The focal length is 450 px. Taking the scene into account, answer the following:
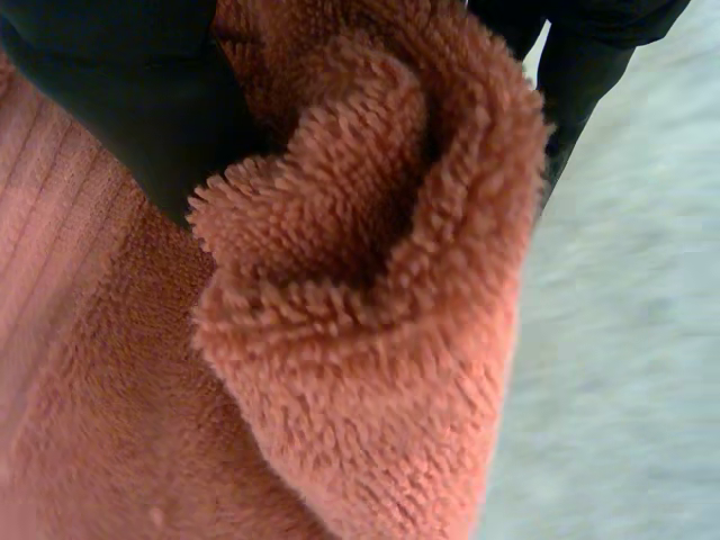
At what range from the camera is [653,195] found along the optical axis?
0.528 metres

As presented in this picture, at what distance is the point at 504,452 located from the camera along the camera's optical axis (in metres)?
0.504

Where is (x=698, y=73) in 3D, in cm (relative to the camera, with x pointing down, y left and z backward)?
(-24.1, -42.8, -54.9)

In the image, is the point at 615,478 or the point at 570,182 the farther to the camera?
the point at 570,182

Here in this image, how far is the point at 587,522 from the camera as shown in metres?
0.460

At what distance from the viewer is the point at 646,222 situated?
522 millimetres

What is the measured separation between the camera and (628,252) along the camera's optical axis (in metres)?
0.519

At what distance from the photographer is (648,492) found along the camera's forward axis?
1.478 ft

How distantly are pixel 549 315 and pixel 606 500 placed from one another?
0.660ft

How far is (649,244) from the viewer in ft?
1.687

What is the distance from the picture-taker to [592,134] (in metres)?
0.572

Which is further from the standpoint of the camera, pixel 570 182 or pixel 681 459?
pixel 570 182

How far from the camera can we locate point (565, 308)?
0.525 m

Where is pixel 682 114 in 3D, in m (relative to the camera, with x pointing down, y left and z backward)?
(-0.188, -0.403, -0.542)

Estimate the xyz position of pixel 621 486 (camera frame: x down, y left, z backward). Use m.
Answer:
(0.231, -0.278, -0.459)

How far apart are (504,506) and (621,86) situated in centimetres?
54.4

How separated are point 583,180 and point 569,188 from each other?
19 mm

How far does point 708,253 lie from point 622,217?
9.4 cm

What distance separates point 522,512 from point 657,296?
285 mm

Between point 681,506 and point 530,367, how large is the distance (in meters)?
0.189
